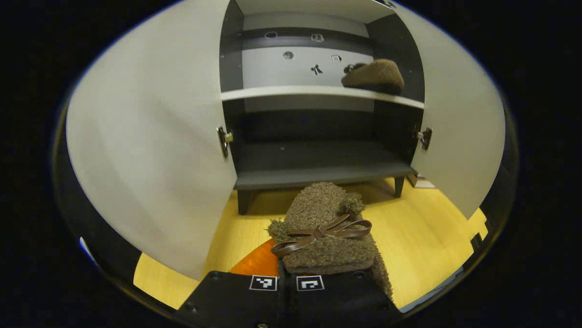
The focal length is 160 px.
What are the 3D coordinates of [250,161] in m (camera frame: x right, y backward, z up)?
(-0.101, -0.378, 0.009)

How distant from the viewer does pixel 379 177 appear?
0.993 ft

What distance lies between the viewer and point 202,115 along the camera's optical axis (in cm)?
17.0

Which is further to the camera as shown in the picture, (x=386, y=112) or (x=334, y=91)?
(x=386, y=112)

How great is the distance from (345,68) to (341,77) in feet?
0.519

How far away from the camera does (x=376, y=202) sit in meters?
0.364

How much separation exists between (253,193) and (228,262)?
0.244 m

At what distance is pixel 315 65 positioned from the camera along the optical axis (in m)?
0.408

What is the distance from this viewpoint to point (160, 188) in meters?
0.097

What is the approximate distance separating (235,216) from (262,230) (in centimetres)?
8.6

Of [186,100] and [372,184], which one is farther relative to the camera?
[372,184]

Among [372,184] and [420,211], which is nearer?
[420,211]

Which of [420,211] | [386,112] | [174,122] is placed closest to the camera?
[174,122]

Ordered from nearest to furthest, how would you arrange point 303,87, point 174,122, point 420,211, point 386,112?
point 174,122
point 303,87
point 420,211
point 386,112

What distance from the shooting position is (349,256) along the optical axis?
76 mm

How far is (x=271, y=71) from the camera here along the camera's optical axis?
41.3 cm

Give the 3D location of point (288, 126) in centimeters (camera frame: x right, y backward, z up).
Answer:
(-0.7, -50.5, 14.4)

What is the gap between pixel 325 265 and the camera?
0.073 metres

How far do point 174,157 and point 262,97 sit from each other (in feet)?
1.346

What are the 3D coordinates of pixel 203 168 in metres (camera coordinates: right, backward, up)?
(-0.114, -0.178, -0.006)

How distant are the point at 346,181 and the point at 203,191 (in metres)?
0.258

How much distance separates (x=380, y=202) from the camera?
0.363 metres

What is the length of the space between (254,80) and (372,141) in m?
0.456
